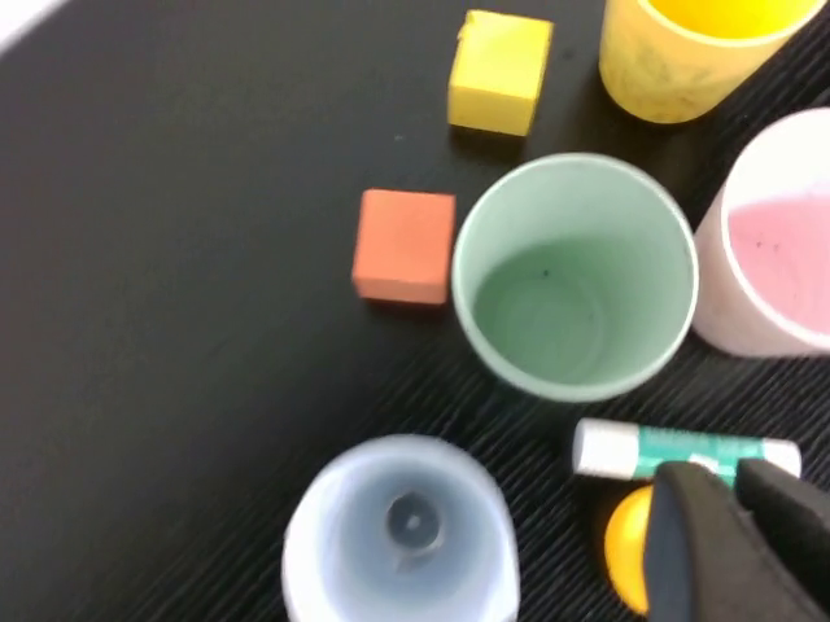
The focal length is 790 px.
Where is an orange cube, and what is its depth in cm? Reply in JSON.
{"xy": [405, 242], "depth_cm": 30.1}
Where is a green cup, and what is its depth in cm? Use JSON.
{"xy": [571, 292], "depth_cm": 33.9}
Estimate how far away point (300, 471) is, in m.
0.327
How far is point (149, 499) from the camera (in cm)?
32.6
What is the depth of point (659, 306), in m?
0.275
